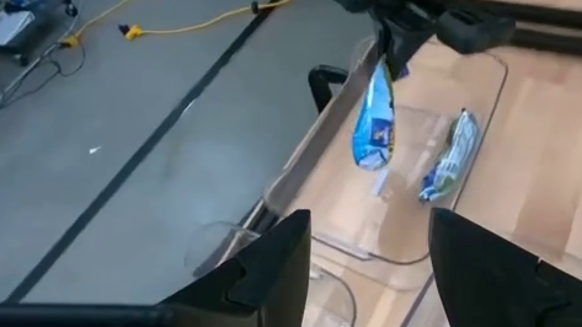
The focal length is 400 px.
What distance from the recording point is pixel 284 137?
1695 millimetres

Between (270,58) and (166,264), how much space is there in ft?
3.569

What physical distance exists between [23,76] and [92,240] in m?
1.445

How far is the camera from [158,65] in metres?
2.228

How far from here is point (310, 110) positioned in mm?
1739

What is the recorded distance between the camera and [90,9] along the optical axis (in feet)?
9.227

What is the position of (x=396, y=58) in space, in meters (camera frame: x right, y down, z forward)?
(0.097, -0.096, 0.356)

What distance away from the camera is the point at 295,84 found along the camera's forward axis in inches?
72.95

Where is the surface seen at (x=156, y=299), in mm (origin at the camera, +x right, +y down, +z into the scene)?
(-471, 481, 1449)

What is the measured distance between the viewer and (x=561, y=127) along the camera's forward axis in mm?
441

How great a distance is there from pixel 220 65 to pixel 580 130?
6.059 ft

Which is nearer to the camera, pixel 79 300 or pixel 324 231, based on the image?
pixel 324 231

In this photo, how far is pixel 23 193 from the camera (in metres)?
1.946

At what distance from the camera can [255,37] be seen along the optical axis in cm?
213.6

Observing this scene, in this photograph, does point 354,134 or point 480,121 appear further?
point 480,121

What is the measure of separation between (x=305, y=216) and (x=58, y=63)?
113.47 inches

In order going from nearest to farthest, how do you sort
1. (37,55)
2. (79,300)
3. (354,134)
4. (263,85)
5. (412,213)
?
(354,134) → (412,213) → (79,300) → (263,85) → (37,55)

